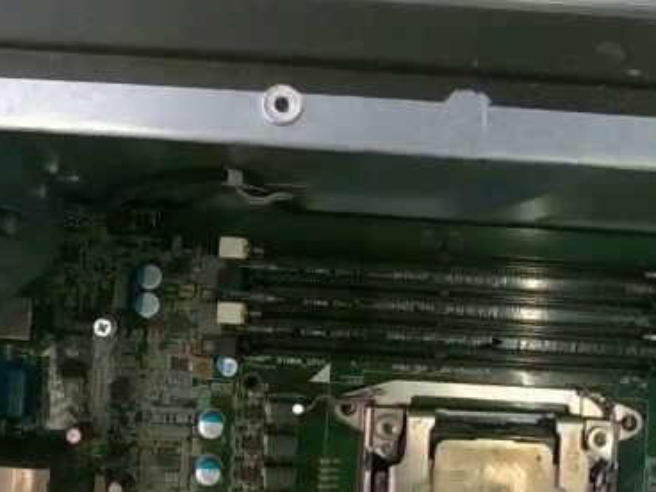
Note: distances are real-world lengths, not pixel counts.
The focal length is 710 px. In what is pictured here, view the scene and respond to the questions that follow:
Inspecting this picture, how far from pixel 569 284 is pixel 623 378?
0.037 meters

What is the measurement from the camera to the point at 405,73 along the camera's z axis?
89 mm

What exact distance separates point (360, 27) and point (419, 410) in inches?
6.57

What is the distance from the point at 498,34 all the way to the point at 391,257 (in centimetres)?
15.2

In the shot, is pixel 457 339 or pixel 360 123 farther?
pixel 457 339

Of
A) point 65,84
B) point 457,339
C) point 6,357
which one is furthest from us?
point 457,339

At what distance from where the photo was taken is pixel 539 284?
9.57 inches

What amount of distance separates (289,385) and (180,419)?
3.7cm

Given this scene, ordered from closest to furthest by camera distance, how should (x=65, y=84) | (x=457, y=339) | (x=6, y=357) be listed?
1. (x=65, y=84)
2. (x=6, y=357)
3. (x=457, y=339)

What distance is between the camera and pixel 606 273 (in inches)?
9.66

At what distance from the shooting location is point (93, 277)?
0.745ft

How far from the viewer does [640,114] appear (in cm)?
9.2

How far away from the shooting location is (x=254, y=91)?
0.087m

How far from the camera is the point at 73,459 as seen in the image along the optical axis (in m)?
0.222

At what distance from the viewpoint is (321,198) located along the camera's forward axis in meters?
0.225

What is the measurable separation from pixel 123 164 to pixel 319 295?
0.091 m

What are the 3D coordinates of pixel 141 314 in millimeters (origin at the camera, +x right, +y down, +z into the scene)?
(-59, 22, 220)

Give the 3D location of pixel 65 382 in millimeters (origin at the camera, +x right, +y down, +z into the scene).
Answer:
(-86, 45, 224)

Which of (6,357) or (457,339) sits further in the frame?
(457,339)

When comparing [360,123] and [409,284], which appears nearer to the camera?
[360,123]

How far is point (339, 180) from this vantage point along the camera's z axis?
7.91 inches

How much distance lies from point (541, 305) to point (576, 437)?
44 mm

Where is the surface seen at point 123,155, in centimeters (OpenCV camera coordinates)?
(-4.6, -2.0, 15.7)
